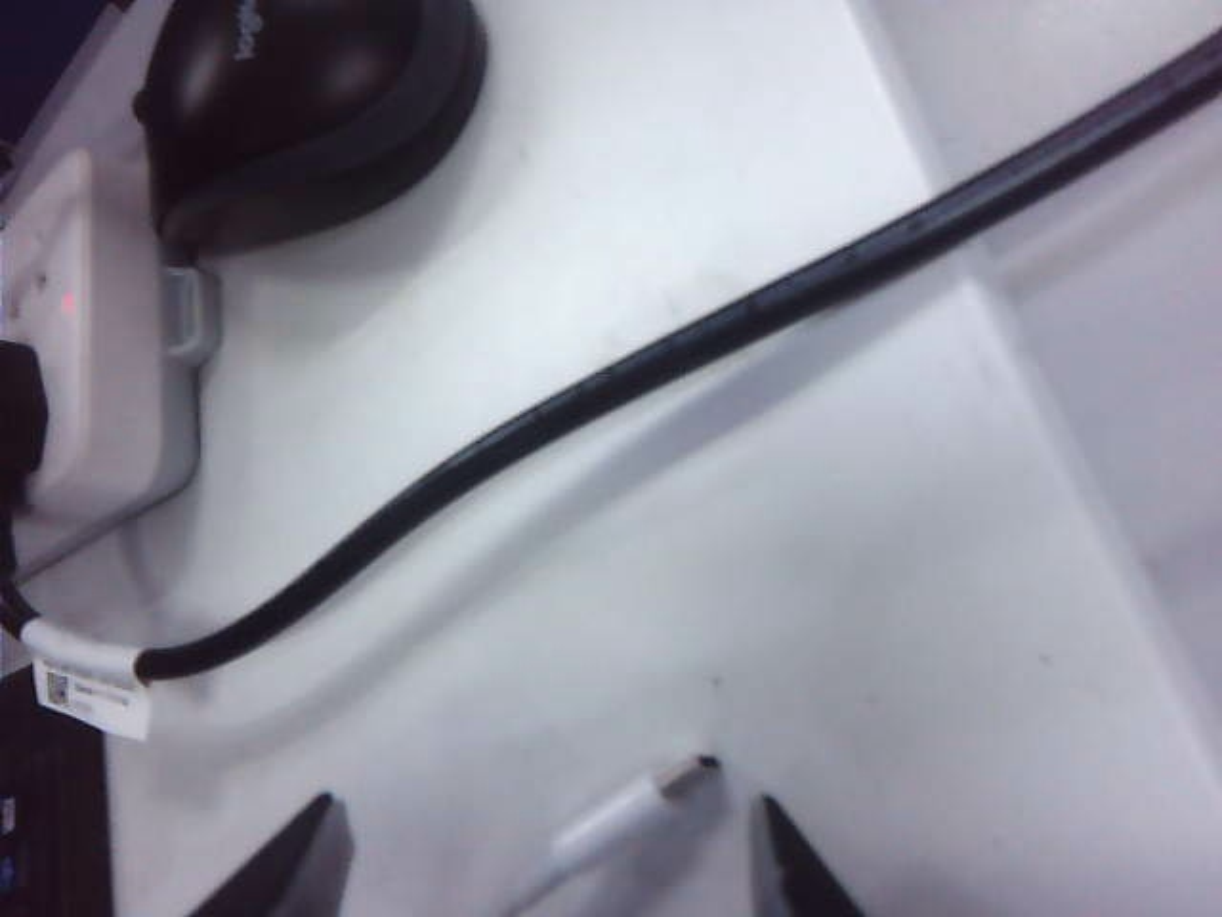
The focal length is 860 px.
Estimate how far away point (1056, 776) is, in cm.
9.6
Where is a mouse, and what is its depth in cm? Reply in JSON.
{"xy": [291, 115], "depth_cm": 16.6}
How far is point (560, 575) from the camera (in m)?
0.143
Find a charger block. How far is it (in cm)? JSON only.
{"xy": [121, 329], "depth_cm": 21.1}
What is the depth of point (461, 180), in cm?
17.7
